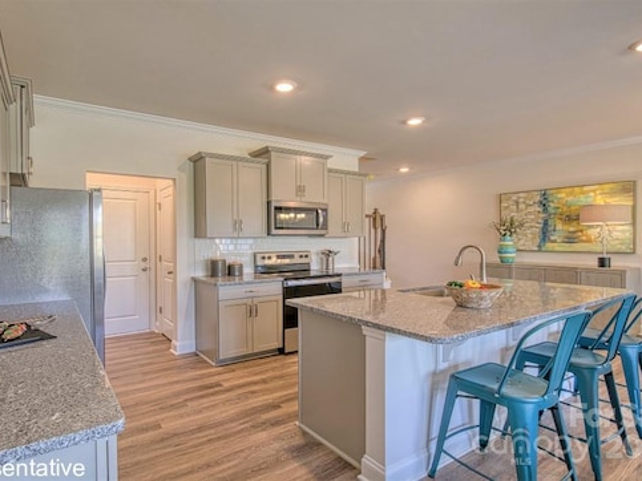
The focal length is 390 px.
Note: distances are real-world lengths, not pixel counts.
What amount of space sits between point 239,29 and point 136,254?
3572 millimetres

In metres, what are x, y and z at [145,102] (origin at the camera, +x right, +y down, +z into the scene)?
(-1.55, -1.21, 3.33)

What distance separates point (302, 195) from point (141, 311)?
2606 millimetres

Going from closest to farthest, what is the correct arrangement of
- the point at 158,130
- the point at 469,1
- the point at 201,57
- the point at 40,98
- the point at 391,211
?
the point at 469,1
the point at 201,57
the point at 40,98
the point at 158,130
the point at 391,211

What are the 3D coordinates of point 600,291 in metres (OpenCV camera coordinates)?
(1.94, 0.36, 2.99)

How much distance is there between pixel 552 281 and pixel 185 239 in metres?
4.57

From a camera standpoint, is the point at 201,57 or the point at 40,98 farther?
the point at 40,98

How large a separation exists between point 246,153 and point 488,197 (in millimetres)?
4069

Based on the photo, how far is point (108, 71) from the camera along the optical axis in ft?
8.79

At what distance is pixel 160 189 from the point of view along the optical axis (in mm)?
4698

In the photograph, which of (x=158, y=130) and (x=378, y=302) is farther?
(x=158, y=130)

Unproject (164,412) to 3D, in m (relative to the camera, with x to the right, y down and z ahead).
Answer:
(-1.11, 1.22, 2.68)

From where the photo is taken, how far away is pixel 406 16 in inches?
86.6

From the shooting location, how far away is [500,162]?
250 inches

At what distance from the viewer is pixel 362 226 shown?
5269mm

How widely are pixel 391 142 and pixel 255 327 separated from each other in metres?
2.84

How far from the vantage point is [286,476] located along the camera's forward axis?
2.05 meters

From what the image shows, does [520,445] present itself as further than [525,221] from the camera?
No

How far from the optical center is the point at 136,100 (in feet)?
10.7

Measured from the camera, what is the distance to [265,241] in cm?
459

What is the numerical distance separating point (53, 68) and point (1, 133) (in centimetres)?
119

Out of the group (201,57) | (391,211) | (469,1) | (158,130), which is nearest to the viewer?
(469,1)

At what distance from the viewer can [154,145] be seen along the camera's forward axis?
3.79 meters
